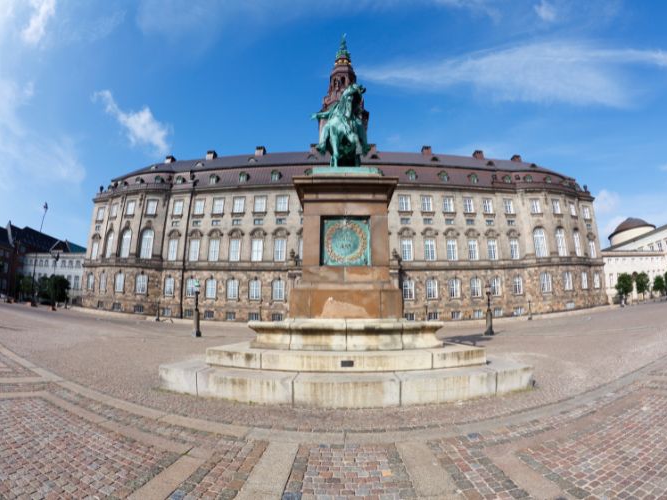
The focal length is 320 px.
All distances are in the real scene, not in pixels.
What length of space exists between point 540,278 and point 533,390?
3637cm

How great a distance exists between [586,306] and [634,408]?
4106 cm

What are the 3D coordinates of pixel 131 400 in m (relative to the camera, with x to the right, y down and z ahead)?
(-3.75, 2.79, 6.01)

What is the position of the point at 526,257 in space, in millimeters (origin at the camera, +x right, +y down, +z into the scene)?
(23346, 865, 37717)

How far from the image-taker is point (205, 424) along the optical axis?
474 centimetres

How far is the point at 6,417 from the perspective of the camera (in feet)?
16.5

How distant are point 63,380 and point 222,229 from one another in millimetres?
33322

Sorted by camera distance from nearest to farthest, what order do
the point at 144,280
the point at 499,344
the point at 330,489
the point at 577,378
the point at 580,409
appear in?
the point at 330,489 → the point at 580,409 → the point at 577,378 → the point at 499,344 → the point at 144,280

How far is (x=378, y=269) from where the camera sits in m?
8.09

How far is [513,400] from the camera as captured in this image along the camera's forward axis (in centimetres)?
587

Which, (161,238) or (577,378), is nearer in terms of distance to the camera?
(577,378)

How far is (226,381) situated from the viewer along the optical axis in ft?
19.6

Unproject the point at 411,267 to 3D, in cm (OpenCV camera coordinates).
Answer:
(908, 199, 3661)

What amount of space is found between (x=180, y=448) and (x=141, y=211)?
141 ft

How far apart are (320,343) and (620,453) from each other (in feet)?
16.6

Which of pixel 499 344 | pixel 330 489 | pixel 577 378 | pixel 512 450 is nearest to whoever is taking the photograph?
pixel 330 489

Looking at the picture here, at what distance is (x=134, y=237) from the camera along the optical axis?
39.5 meters

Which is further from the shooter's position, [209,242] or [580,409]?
[209,242]

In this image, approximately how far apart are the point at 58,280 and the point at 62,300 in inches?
171

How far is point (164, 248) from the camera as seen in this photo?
4000cm

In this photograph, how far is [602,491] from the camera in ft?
9.83

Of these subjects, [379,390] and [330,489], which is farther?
[379,390]

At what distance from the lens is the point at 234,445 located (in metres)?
4.13
